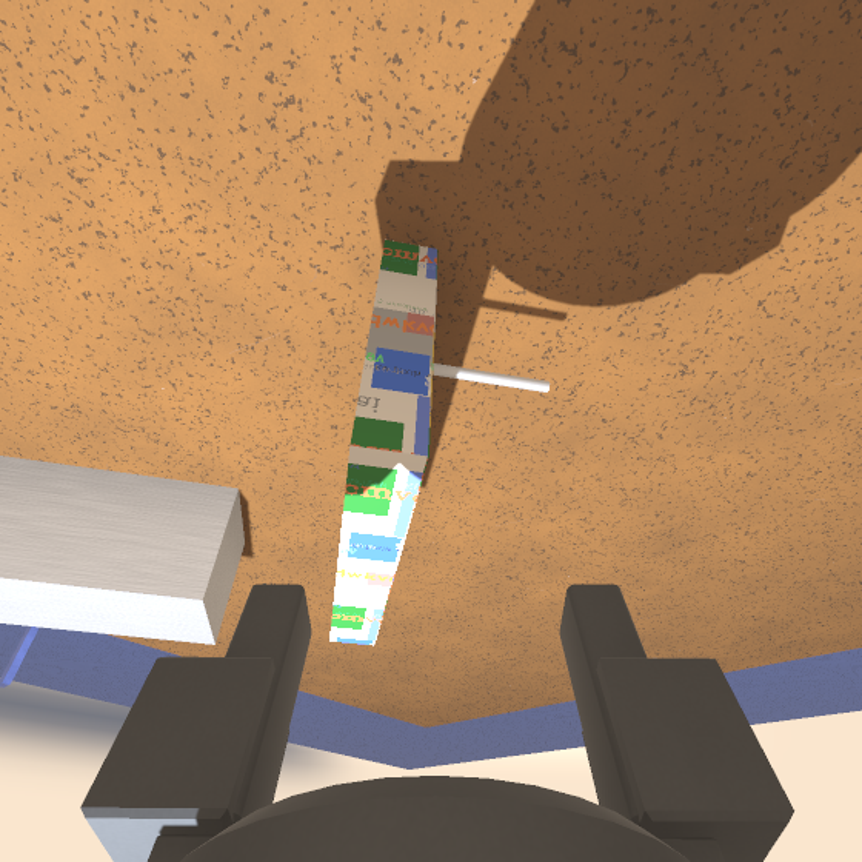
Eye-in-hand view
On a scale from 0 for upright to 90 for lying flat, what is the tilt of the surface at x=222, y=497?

0°.

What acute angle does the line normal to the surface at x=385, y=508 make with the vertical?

0°.

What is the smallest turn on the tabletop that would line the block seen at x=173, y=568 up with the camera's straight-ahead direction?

80°.

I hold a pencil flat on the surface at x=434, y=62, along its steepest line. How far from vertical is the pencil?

90°.

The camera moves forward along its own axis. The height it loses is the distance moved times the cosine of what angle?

49°.

